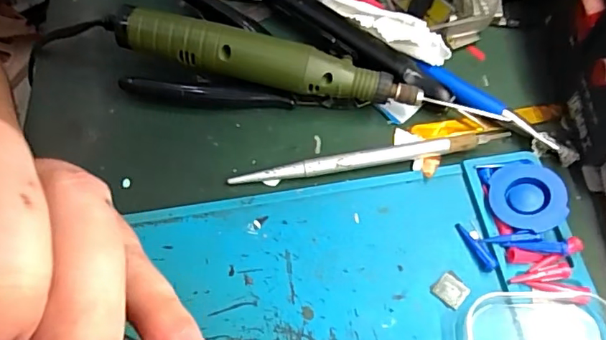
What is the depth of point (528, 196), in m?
0.241
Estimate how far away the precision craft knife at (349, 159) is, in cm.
25.9
